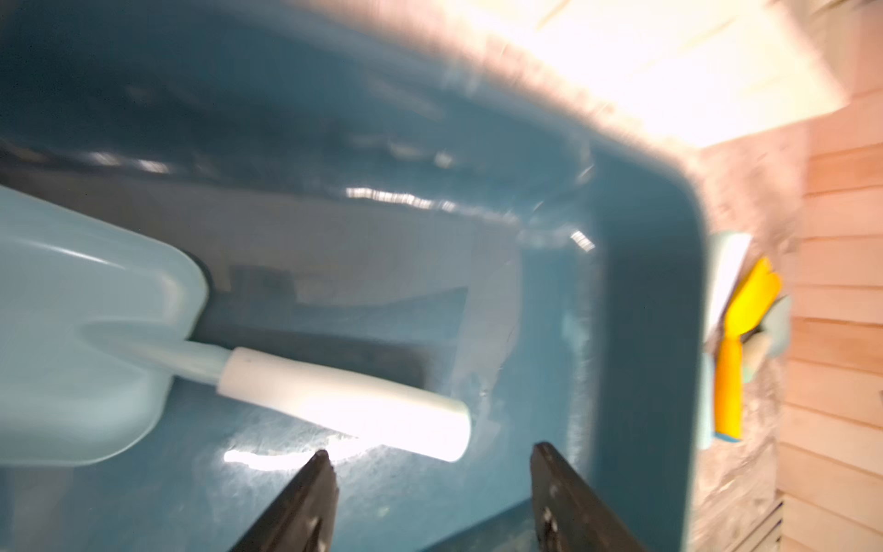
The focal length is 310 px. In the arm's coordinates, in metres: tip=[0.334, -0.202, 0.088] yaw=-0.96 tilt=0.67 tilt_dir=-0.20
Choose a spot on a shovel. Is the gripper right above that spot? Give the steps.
Shovel: at (343, 396)
Where the gripper would land: (386, 407)
Offset right in the picture ~ -0.016 m
Offset up in the picture ~ 0.005 m
Picture right, in the arm's axes = (cos(yaw), sin(yaw)) = (cos(-0.96), sin(-0.96)) = (0.574, -0.819)
Picture up, in the arm's axes = (-sin(yaw), cos(yaw)) = (0.819, 0.574)
Move = offset right * picture right + offset up * picture up = -0.016 * (0.574, -0.819) + 0.005 * (0.819, 0.574) = (-0.005, 0.016) m
Goal = tip + move = (0.334, -0.202) + (-0.005, 0.016) = (0.329, -0.186) m
Length of the move = sqrt((-0.005)**2 + 0.016**2) = 0.017 m
Lined up (within 0.02 m)? 0.017 < 0.02, so yes
